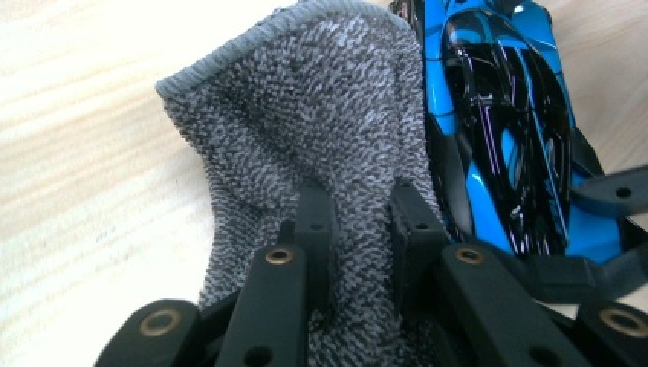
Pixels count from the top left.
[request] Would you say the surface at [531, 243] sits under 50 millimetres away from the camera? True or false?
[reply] false
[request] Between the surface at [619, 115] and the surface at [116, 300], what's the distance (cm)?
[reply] 23.2 centimetres
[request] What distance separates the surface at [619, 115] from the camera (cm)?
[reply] 16.4 centimetres
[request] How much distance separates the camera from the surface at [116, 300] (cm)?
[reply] 10.5 centimetres
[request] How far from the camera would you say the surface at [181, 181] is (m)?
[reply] 0.121 metres
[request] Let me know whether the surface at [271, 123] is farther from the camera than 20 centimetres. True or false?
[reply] false
